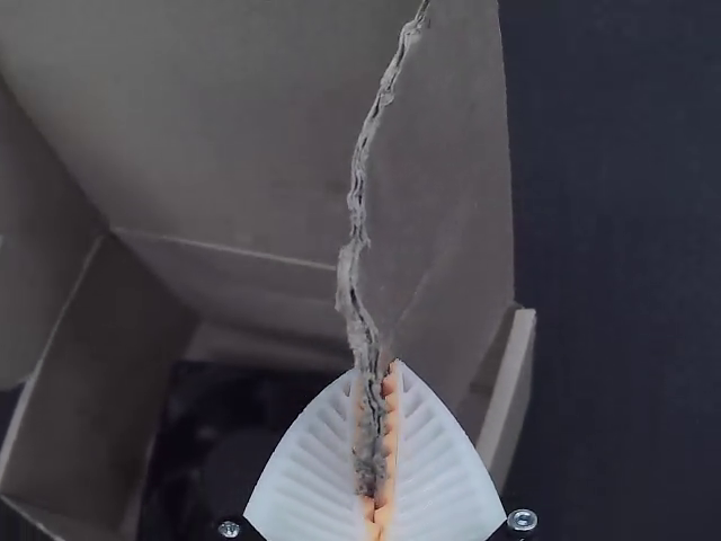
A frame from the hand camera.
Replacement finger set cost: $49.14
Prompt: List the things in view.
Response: Gripper fingers, open cardboard box, dark surface, two screws

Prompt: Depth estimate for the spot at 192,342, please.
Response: 12.6 inches

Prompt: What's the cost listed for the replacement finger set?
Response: $49.14

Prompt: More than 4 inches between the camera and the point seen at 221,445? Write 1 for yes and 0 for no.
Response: 1

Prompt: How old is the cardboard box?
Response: Can't tell its age from a photo.

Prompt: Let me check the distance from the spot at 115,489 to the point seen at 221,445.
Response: 2.6 inches

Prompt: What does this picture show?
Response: A gripper with white ribbed fingers and orange inner pads is closed on the torn-looking edge of a cardboard box flap, with the open box below and a dark surface to the right.

